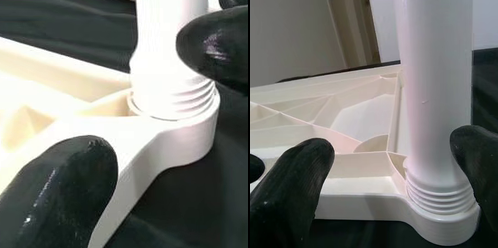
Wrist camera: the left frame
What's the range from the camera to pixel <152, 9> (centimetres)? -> approximately 16.0 centimetres
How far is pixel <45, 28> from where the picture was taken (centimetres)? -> approximately 36.5 centimetres
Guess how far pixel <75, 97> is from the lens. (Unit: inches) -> approximately 9.3 inches
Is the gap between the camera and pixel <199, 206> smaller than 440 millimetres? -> yes
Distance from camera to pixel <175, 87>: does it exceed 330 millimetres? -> no
